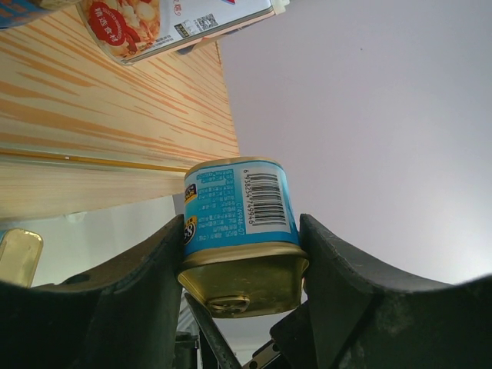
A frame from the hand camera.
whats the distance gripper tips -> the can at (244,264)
0.038 m
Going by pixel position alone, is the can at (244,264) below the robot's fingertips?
yes
